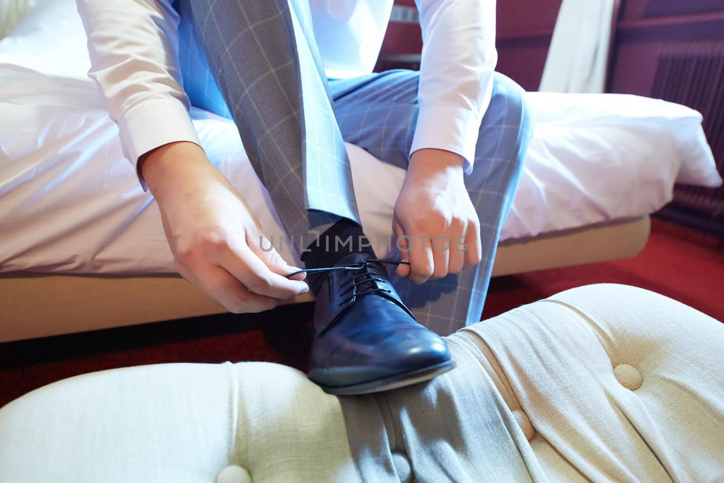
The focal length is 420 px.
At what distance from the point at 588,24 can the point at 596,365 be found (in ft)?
6.46

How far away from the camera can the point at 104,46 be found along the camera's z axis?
0.48 metres

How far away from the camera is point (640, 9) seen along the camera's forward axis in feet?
5.81

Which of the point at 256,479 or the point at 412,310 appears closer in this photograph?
the point at 256,479

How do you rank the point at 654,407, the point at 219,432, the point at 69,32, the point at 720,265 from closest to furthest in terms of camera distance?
the point at 219,432 → the point at 654,407 → the point at 69,32 → the point at 720,265

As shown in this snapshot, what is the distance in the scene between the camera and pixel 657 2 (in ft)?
5.58

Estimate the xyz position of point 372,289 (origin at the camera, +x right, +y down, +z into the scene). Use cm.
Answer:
(1, 5, 45)

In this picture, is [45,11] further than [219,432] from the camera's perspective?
Yes

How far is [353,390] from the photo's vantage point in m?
0.35

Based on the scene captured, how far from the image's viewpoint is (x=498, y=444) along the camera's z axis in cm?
35

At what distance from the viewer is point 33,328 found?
64cm

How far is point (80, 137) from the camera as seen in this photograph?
572mm

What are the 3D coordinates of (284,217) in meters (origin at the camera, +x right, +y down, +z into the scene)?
(-0.09, -0.03, 0.50)

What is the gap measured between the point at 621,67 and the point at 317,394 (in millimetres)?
2143

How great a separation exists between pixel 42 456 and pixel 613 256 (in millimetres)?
1116

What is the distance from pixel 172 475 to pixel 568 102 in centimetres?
101

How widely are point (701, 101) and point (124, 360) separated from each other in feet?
6.60

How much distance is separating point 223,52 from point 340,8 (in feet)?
1.15

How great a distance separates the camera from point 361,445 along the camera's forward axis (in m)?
0.33

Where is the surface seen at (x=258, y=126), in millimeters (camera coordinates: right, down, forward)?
(-122, -136, 491)

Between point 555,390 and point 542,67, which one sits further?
point 542,67

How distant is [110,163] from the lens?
57cm

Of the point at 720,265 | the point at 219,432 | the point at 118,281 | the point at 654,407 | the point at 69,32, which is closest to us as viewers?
the point at 219,432
